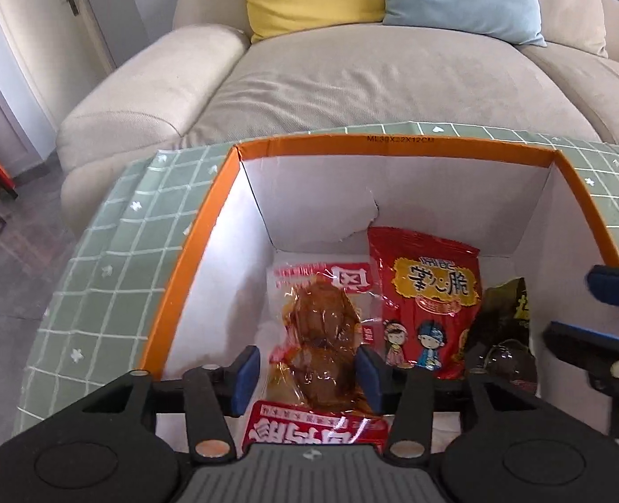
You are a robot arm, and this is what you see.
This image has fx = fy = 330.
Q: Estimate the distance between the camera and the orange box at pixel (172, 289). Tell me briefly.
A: Somewhere near 13.5 cm.
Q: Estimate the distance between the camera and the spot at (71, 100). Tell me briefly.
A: Somewhere near 162.8 cm.
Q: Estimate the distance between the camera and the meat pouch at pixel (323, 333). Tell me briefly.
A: Somewhere near 14.5 cm.
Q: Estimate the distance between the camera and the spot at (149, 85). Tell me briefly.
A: Somewhere near 52.6 cm.
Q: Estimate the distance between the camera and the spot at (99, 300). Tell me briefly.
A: Somewhere near 28.3 cm.
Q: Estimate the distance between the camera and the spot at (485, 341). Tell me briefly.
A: Somewhere near 16.7 cm.
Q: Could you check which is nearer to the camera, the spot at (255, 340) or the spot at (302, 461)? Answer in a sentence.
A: The spot at (302, 461) is closer.
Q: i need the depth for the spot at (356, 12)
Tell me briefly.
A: Close to 69.8 cm.
